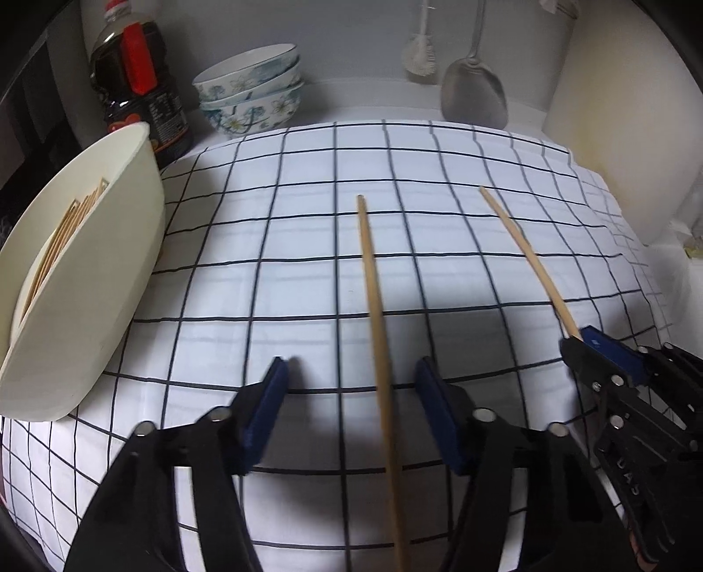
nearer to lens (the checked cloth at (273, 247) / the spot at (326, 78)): The checked cloth at (273, 247).
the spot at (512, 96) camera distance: 285 millimeters.
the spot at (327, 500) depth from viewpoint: 92 millimeters.
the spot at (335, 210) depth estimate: 182 millimeters.
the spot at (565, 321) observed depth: 135 millimeters.
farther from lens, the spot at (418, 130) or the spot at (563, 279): The spot at (418, 130).
